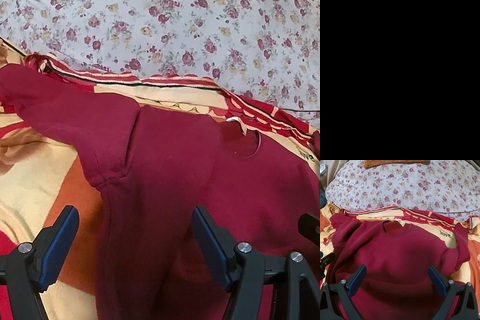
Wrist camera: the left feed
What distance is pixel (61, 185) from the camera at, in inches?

Roughly 7.3 in

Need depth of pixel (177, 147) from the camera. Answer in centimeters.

Roughly 21.9 cm

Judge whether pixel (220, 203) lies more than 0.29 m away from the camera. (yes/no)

No

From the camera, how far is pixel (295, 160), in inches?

Roughly 11.4 in

